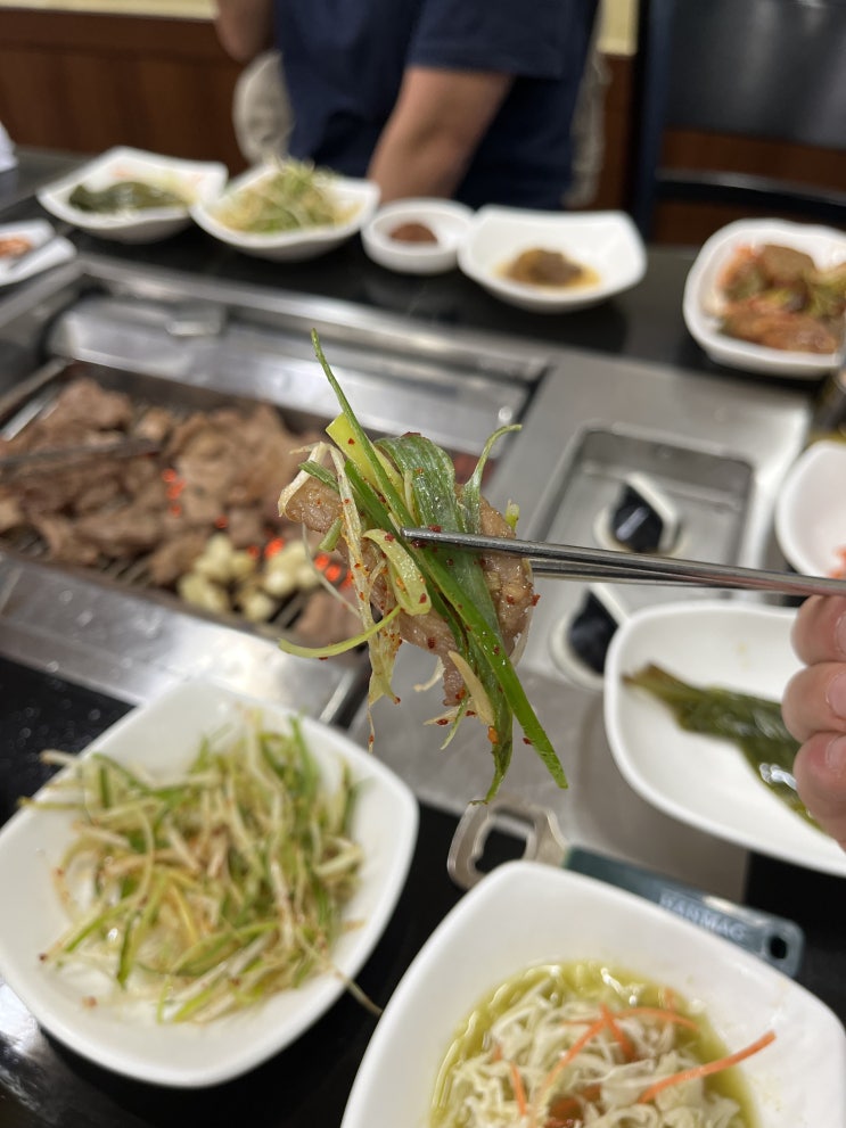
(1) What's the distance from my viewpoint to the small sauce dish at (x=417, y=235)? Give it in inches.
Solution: 31.7
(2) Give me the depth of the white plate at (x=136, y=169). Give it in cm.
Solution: 93.6
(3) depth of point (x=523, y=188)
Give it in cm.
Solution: 95.7
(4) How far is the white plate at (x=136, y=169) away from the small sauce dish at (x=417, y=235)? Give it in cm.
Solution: 28.5
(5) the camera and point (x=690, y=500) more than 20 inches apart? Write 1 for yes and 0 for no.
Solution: 1
